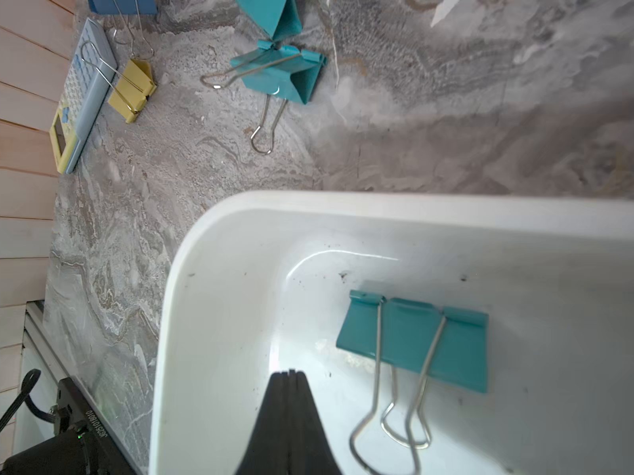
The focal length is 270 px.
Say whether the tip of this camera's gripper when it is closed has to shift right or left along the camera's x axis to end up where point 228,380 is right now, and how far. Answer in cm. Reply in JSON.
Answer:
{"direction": "left", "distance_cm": 3.4}

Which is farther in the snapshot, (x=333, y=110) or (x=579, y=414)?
(x=333, y=110)

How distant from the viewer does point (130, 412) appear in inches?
9.16

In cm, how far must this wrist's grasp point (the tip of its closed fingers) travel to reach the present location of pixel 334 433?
5.6

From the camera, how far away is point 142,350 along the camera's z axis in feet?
0.740

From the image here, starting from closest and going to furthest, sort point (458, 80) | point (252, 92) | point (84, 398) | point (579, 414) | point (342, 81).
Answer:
point (579, 414) < point (458, 80) < point (342, 81) < point (252, 92) < point (84, 398)

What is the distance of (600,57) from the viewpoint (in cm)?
9.7

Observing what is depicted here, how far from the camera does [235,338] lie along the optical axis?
5.00 inches

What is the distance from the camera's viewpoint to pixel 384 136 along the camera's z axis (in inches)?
5.08

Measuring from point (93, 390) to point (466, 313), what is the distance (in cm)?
37.0

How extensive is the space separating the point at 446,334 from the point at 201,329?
0.327ft

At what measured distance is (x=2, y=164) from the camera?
359mm

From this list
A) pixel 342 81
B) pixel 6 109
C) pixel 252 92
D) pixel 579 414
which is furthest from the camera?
pixel 6 109

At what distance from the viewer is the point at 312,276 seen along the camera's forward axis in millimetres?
139

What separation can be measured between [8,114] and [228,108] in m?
0.458

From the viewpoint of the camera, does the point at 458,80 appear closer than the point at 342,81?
Yes

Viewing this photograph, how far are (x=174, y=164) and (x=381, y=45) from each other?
0.564 feet

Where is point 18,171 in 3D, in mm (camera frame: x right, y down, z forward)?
(-480, -99, 375)

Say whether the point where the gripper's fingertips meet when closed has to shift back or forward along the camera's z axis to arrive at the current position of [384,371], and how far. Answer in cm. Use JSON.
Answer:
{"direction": "forward", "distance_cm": 2.7}

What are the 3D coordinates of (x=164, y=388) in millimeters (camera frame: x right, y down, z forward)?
(-64, 59, 106)

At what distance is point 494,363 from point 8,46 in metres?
0.657

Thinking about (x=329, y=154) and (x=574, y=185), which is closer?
(x=574, y=185)

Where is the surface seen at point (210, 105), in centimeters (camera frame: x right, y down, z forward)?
(-8.0, -9.1, 18.9)

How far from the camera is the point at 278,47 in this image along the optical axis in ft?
0.509

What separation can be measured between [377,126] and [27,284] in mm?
607

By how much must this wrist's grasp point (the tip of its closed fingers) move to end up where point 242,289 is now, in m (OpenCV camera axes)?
(-0.027, -0.026, 0.030)

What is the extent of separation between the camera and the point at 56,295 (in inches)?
13.22
